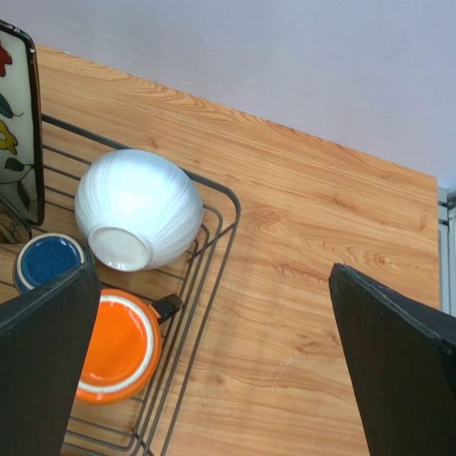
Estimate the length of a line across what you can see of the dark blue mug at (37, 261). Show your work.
Actual size ≈ 5.2 cm
Endpoints: (13, 274), (76, 241)
Size in pixels = √((76 − 13)² + (274 − 241)²) = 71 px
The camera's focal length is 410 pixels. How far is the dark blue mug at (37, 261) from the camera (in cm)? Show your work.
Depth = focal length × actual size ÷ size in pixels = 410 × 5.2 ÷ 71 = 30.0 cm
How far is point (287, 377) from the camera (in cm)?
43.3
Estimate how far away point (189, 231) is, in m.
0.361
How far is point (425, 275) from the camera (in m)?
0.522
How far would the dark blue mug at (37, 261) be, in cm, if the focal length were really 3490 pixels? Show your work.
Depth = focal length × actual size ÷ size in pixels = 3490 × 5.2 ÷ 71 = 255.6 cm
